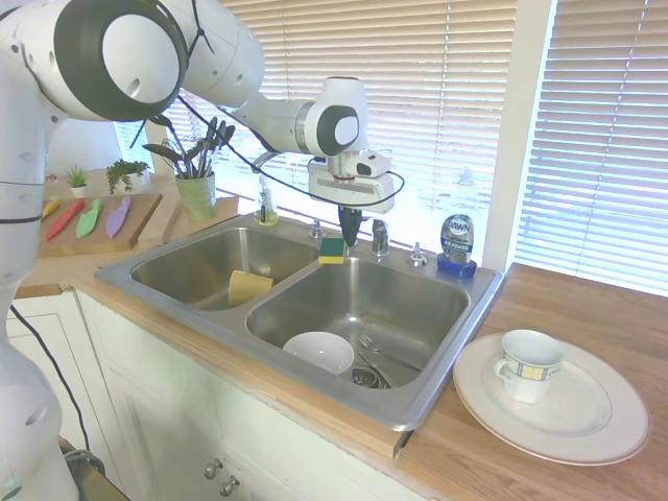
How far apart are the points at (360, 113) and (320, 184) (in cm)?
18.3
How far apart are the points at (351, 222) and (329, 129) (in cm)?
24.7
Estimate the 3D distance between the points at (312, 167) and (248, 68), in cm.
38.9
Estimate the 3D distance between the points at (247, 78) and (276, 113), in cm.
21.3
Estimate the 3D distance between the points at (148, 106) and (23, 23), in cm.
11.7
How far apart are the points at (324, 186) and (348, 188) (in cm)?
6.1
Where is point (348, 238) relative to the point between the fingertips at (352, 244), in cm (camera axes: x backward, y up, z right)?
1.6, 1.3, -1.0
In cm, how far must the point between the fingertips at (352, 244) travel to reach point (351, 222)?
6.2
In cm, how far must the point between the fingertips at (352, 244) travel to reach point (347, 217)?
7.1
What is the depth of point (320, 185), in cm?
87.3
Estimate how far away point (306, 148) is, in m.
0.706
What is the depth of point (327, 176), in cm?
85.3
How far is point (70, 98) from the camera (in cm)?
35.5
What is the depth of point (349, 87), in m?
0.721
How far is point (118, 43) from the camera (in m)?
0.328
